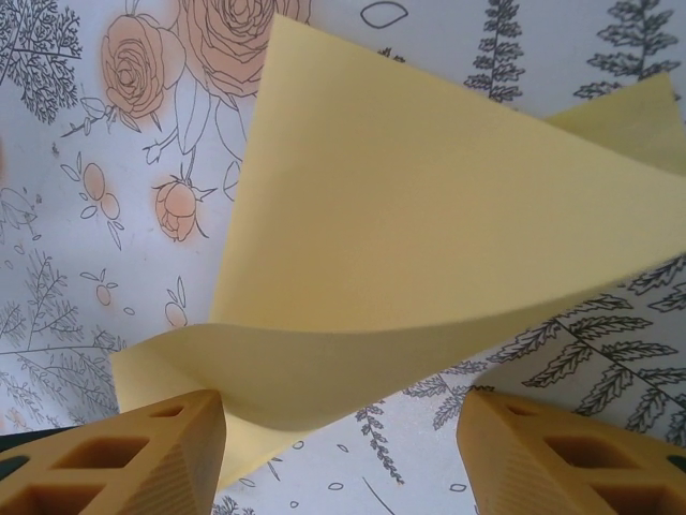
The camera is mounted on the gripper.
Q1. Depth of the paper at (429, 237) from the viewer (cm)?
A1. 8.2 cm.

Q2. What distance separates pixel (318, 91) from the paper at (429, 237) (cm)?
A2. 3.8 cm.

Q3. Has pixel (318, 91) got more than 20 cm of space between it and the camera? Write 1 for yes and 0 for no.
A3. 0

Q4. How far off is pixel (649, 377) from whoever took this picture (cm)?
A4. 7.3 cm.

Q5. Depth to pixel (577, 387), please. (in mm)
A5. 79 mm.

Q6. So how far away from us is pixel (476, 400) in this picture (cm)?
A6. 8.8 cm.

